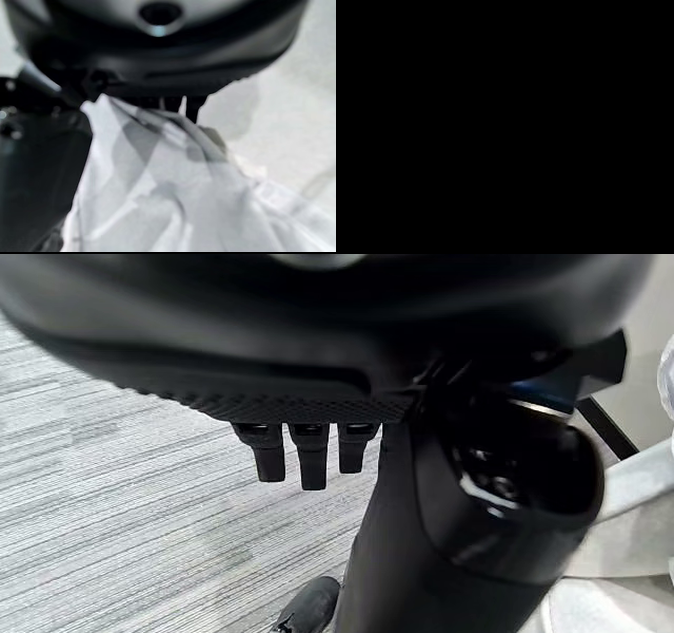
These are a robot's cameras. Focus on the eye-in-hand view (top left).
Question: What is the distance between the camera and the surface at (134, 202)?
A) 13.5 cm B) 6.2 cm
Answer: A) 13.5 cm

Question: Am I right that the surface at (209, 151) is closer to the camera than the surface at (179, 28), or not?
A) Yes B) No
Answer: B) No

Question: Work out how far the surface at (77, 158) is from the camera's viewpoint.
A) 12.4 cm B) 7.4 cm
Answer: B) 7.4 cm

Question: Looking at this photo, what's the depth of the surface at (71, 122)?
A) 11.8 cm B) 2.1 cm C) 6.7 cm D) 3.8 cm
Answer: C) 6.7 cm

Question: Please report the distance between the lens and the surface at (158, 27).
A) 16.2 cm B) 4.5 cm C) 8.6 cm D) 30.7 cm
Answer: B) 4.5 cm

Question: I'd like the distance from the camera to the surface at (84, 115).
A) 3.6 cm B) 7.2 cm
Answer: B) 7.2 cm

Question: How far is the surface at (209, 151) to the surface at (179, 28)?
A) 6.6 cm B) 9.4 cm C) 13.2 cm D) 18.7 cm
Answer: B) 9.4 cm

